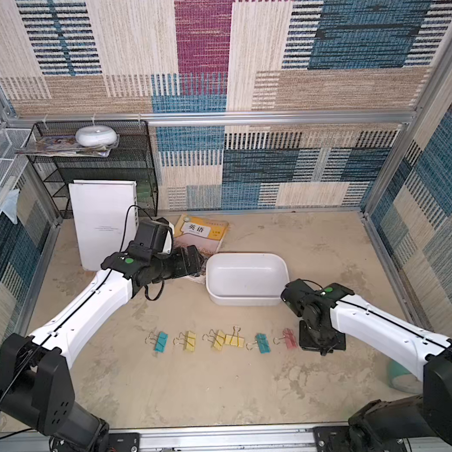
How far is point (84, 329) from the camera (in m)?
0.491
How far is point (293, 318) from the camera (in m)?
0.960
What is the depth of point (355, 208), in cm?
126.2
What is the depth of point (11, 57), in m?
0.830
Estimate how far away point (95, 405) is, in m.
0.818
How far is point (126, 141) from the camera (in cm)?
104.2
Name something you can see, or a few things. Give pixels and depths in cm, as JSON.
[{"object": "white round device", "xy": [93, 136], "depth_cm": 87.6}, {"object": "black wire mesh shelf", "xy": [131, 160], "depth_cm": 110.0}, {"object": "magazine on shelf top", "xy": [67, 145], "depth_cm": 92.0}]
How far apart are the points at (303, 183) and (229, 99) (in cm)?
43.5
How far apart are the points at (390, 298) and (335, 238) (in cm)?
26.4
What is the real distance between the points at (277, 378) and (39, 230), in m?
0.930
